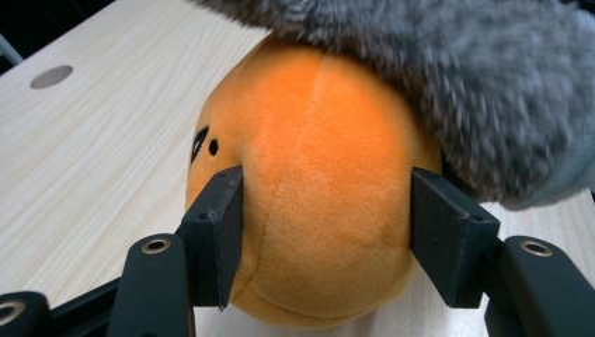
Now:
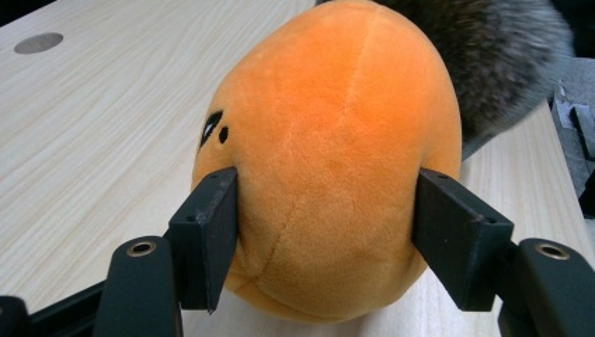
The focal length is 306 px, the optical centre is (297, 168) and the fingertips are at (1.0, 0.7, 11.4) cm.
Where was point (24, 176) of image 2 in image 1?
[42, 207]
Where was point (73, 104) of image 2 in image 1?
[83, 133]
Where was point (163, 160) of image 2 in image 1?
[166, 182]
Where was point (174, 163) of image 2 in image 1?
[177, 184]
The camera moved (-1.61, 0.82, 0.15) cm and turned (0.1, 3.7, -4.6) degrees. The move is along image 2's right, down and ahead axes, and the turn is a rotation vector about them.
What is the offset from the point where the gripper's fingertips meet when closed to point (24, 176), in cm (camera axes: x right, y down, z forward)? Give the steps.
Match in image 1: (42, 207)
Lens distortion: small
With the camera's turn undone = (42, 207) rotated by (-0.1, -3.7, 4.6) degrees = (4, 187)
Parallax in x = 4 − 24 = -20 px
Pixels from centre = 4 − 297 = -293 px
Depth = (focal length × move right − pixels from centre × move ahead) / parallax = (306 × (-1.61) − (-293) × 0.15) / (-20) = (-492.66 − (-43.95)) / (-20) = -448.71 / (-20) = 22.4 cm
Right of the camera ≈ -20.2 cm
Down from the camera ≈ 0.6 cm
From the fingertips = (right, down, depth) − fingertips = (-20.2, 0.6, 22.4) − (1.0, 0.7, 11.4) = (-21.2, -0.1, 11.0) cm
If I closed now, would that point be between the fingertips? no
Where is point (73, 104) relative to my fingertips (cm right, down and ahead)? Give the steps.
Match in image 1: (83, 133)
Lens distortion: small
With the camera's turn undone = (83, 133) rotated by (-0.1, -3.7, 4.6) degrees = (56, 113)
Parallax in x = 56 − 73 = -17 px
Pixels from centre = 56 − 297 = -241 px
Depth = (focal length × move right − pixels from centre × move ahead) / parallax = (306 × (-1.61) − (-241) × 0.15) / (-17) = (-492.66 − (-36.15)) / (-17) = -456.51 / (-17) = 26.9 cm
Right of the camera ≈ -19.9 cm
Down from the camera ≈ -5.7 cm
From the fingertips = (right, down, depth) − fingertips = (-19.9, -5.7, 26.9) − (1.0, 0.7, 11.4) = (-20.9, -6.4, 15.5) cm
If I closed now, would that point be between the fingertips? no
